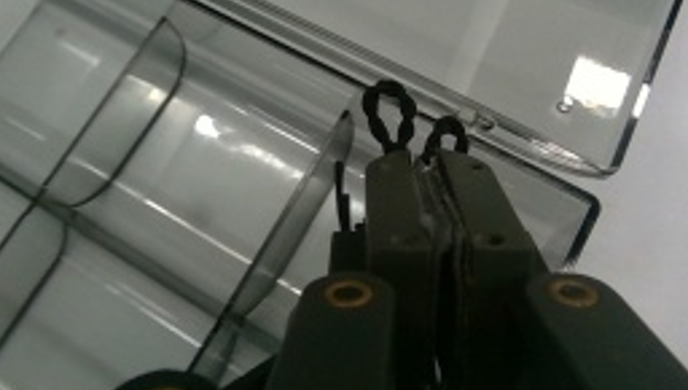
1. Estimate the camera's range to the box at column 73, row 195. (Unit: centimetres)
about 16.5 centimetres
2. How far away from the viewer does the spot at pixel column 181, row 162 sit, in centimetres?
about 17.3 centimetres
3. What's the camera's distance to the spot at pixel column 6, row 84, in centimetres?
about 18.9 centimetres
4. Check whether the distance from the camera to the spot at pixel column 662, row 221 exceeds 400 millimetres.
no
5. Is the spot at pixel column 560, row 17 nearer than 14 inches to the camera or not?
yes
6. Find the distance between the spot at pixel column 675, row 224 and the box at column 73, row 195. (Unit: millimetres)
about 166 millimetres
